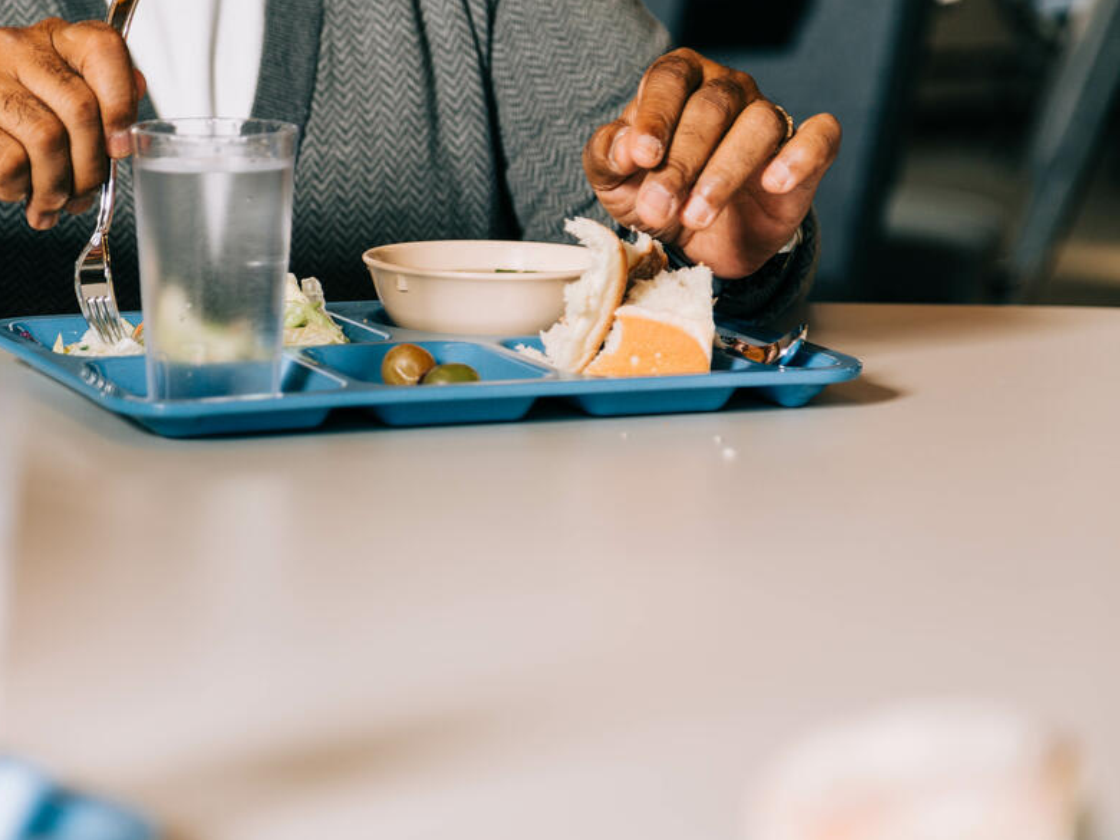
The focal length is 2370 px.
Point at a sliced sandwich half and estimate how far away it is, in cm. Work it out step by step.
Pixel: (661, 329)
Endpoints: (589, 375), (710, 286)
Span in the image = √((710 − 589)² + (375 − 286)²) = 150 px
Actual span ≈ 6.4 cm
Distance from the camera = focal length × actual span ÷ span in the image = 2370 × 6.4 ÷ 150 = 101.1 cm
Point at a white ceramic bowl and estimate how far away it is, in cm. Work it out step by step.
Pixel: (477, 283)
Endpoints: (376, 283), (588, 266)
Span in the image = √((588 − 376)² + (283 − 266)²) = 213 px
Actual span ≈ 10.2 cm
Distance from the camera = focal length × actual span ÷ span in the image = 2370 × 10.2 ÷ 213 = 113.5 cm
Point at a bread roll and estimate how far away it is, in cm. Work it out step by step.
Pixel: (589, 297)
Endpoints: (566, 369), (610, 230)
Span in the image = √((610 − 566)² + (369 − 230)²) = 146 px
Actual span ≈ 6.4 cm
Distance from the camera = focal length × actual span ÷ span in the image = 2370 × 6.4 ÷ 146 = 103.9 cm
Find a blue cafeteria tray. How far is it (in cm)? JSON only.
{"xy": [411, 408], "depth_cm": 95.6}
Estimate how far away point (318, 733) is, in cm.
67.5
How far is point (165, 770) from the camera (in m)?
0.65
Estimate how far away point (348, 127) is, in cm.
146.8
